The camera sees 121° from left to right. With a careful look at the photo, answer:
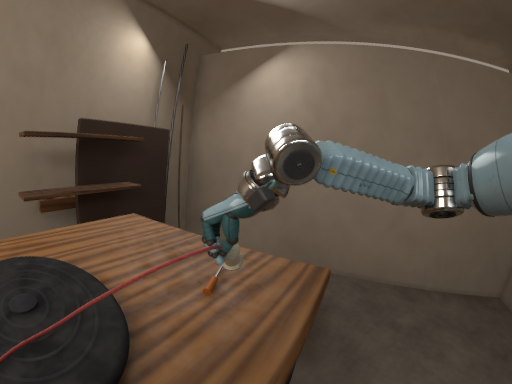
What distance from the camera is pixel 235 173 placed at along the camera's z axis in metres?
2.516

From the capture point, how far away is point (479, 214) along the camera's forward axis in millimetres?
1527

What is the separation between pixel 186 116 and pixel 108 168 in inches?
50.27

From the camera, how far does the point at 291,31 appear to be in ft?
7.331

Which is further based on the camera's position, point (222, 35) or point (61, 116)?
point (222, 35)

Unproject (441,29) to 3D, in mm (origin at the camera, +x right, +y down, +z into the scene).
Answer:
(1710, -1498, 1416)

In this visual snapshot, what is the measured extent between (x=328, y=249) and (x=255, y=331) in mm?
1949

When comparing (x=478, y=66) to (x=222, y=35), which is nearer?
(x=478, y=66)

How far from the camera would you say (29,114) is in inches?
42.12

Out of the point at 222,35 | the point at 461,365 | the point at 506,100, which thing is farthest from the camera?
the point at 222,35

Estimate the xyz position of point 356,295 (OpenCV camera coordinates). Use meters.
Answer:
(0.827, 0.852, 1.762)

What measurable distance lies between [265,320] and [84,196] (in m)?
1.570

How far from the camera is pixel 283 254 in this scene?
7.781 feet

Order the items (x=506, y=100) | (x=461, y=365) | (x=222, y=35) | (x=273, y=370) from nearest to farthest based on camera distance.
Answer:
(x=273, y=370) → (x=461, y=365) → (x=506, y=100) → (x=222, y=35)

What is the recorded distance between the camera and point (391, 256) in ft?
6.314

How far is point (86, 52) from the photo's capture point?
134.0cm

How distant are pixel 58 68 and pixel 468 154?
3.345 meters

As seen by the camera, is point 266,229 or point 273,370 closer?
point 273,370

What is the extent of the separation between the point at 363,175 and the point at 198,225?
2.634m

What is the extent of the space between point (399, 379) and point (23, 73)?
2.888 metres

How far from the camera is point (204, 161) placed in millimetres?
2670

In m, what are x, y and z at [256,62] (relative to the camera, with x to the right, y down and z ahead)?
(0.005, -1.354, 2.299)

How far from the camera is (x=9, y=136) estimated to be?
96.4 cm
